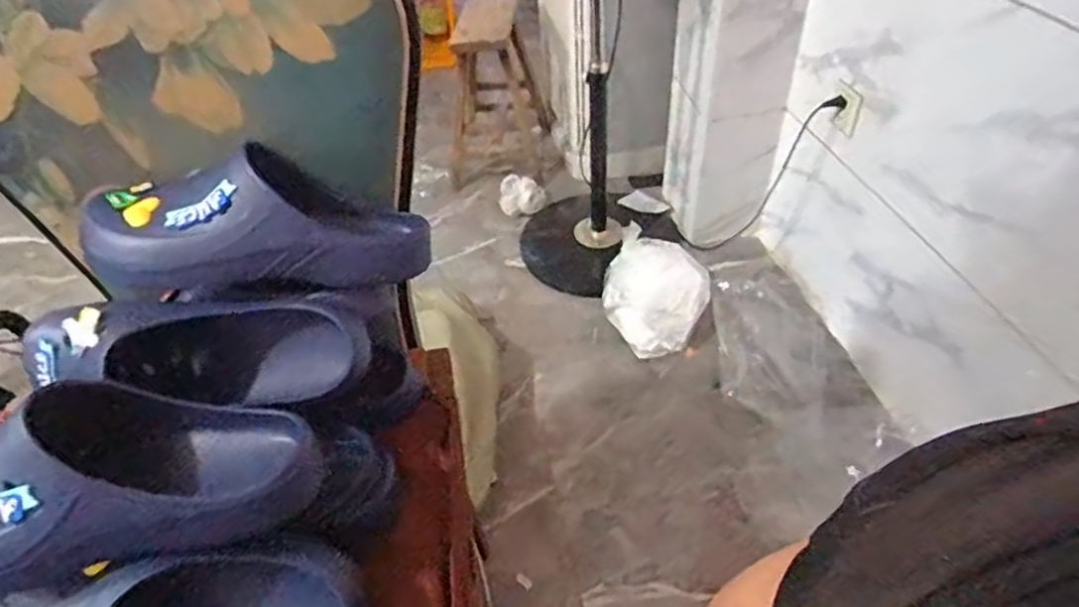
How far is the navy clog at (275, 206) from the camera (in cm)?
57.5
